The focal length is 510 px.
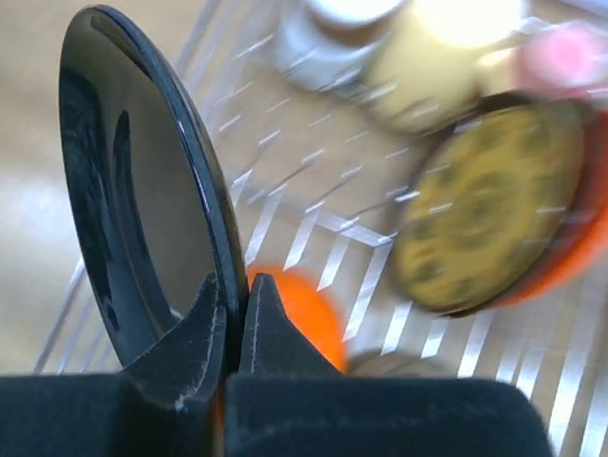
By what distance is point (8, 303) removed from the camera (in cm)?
38.2

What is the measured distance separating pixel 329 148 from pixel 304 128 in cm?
2.7

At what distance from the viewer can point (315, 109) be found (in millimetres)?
445

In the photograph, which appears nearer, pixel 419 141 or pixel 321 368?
pixel 321 368

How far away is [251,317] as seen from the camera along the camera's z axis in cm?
10.7

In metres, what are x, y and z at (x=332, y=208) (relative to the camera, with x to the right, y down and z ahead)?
(0.023, -0.017, 0.430)

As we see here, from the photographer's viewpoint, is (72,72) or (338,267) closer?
(72,72)

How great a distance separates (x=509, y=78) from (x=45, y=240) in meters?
0.363

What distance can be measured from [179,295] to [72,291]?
0.786ft

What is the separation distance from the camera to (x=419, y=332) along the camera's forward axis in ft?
1.375

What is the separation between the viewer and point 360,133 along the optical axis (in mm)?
446

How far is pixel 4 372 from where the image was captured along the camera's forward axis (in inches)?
14.63

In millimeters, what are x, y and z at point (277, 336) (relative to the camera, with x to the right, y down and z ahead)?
(-5, 20, 97)

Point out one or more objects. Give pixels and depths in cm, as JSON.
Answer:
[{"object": "black plate", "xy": [123, 191], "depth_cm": 19.9}, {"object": "patterned plate", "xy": [488, 209], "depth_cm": 32.6}, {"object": "dish rack", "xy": [292, 182], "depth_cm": 43.0}]

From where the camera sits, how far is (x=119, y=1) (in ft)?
1.450

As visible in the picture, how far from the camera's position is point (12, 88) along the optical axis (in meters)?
0.415

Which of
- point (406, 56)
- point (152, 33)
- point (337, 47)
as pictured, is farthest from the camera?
point (152, 33)
